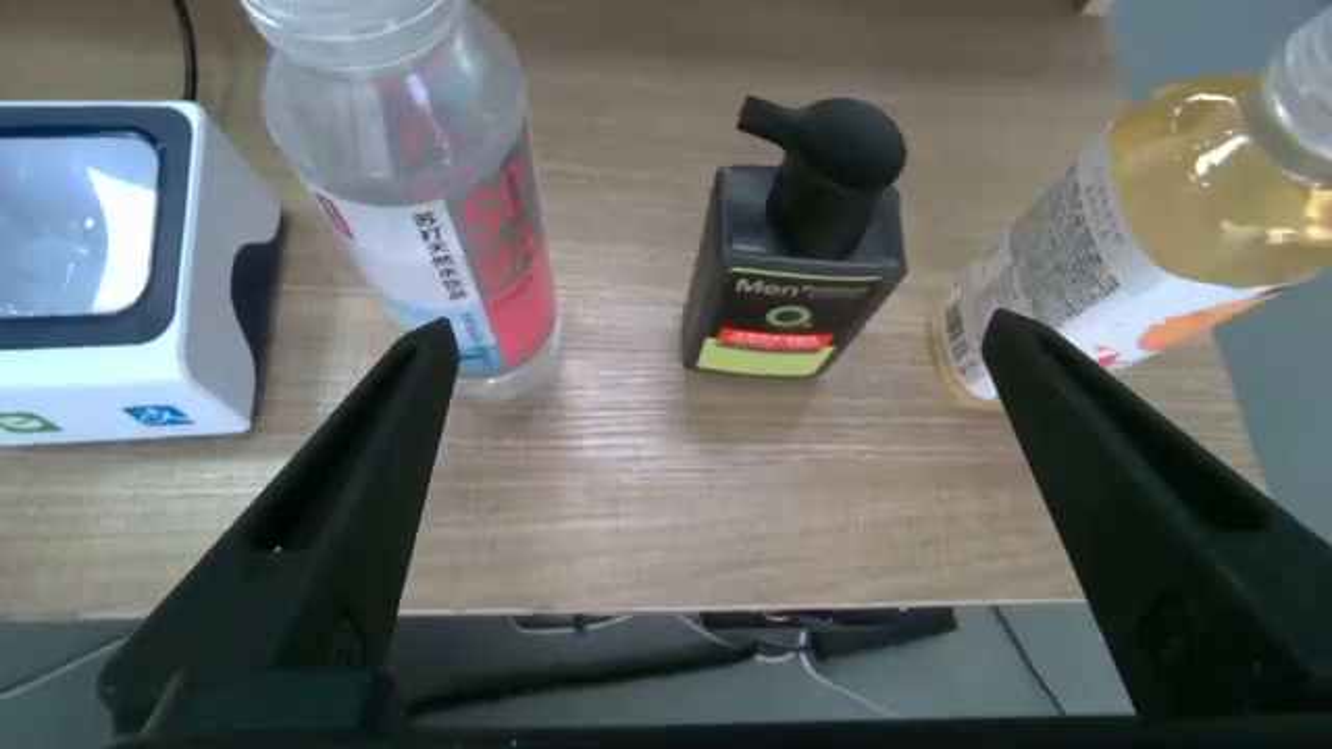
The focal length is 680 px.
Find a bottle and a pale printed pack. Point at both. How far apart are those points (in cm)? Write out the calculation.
Bottle: at (802, 256), depth ≈ 20.8 cm
Pale printed pack: at (1070, 273), depth ≈ 22.5 cm
Difference in the image plane ≈ 9.2 cm
Depth difference = 22.5 - 20.8 = 1.7 cm
Total distance = √(difference in the image plane² + depth difference²) = √(9.2² + 1.7²) = 9.4 cm
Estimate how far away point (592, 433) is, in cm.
28.2
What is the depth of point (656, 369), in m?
0.29
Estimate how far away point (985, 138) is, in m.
0.36
